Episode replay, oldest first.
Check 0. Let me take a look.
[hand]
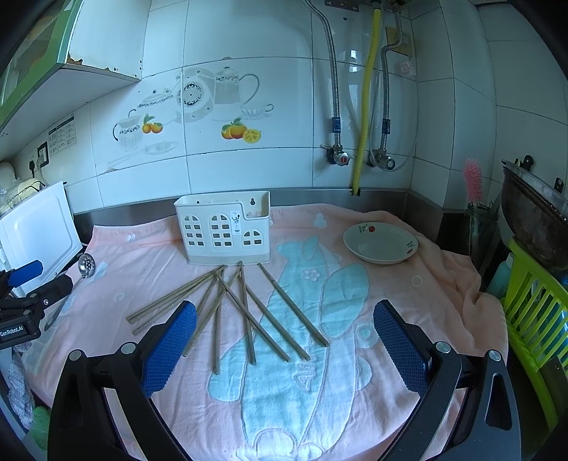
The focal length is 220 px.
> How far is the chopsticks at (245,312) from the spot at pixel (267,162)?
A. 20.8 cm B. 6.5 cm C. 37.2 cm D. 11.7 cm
C.
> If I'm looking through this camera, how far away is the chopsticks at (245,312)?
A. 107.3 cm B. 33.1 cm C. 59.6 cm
B.
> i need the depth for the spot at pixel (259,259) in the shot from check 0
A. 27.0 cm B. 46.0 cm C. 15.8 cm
B.
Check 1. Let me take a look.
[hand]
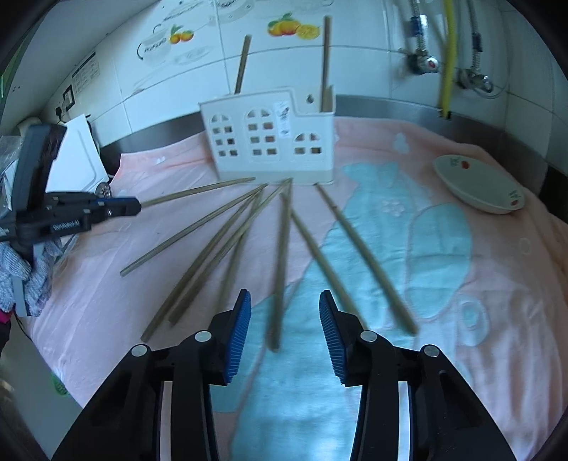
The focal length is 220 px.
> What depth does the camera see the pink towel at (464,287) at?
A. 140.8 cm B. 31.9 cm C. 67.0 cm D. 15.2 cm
D.
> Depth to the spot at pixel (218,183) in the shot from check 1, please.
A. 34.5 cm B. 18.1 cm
A.
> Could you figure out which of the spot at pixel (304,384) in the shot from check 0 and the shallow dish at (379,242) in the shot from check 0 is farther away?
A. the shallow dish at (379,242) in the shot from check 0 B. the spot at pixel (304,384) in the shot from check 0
A.
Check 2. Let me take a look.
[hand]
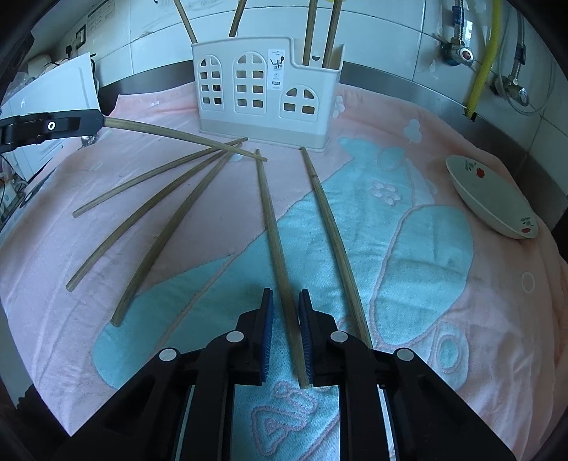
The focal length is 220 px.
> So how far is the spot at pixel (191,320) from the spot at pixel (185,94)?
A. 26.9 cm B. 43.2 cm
B.
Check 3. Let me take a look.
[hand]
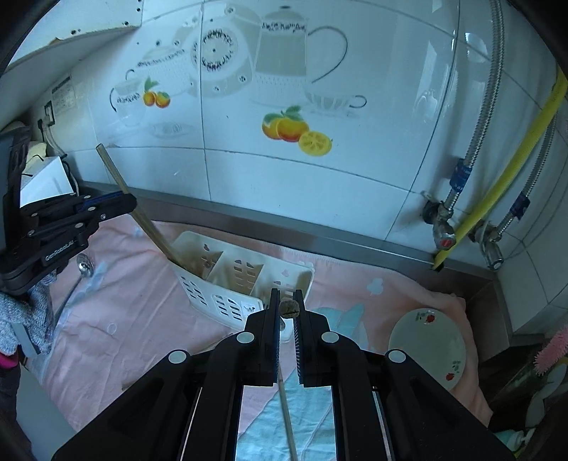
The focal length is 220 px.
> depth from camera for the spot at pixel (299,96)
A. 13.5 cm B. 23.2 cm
B.
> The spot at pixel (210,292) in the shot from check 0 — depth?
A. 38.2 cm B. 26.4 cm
A.
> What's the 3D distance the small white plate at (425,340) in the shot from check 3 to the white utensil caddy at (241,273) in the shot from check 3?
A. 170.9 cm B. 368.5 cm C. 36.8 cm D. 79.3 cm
C.
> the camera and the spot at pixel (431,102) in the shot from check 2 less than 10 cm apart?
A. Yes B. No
B.
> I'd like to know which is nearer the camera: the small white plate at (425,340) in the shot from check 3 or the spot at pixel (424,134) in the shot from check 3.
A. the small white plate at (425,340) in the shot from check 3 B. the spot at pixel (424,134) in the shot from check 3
B.
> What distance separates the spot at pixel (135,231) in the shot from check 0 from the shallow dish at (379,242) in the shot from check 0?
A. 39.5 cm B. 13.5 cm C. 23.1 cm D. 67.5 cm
D.
